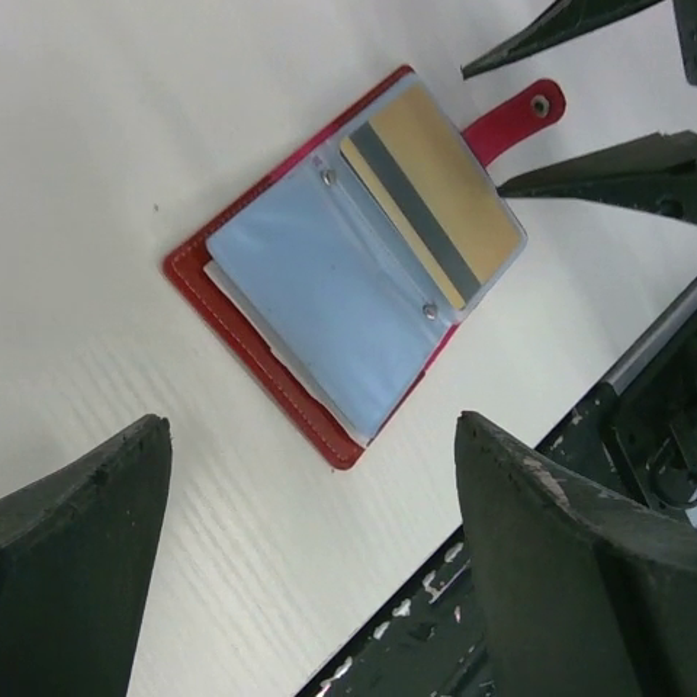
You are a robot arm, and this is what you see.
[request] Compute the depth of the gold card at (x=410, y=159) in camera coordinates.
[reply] 10.3 inches.
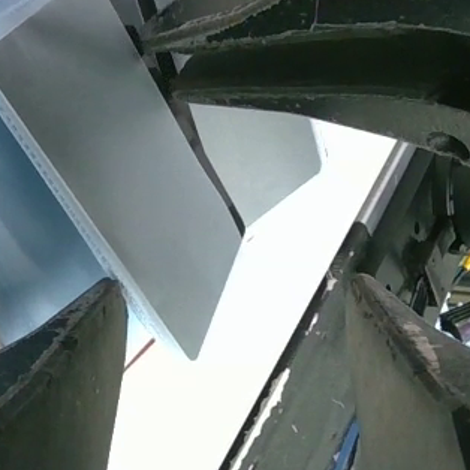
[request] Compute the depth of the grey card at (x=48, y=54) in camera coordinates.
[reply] 5.4 inches.
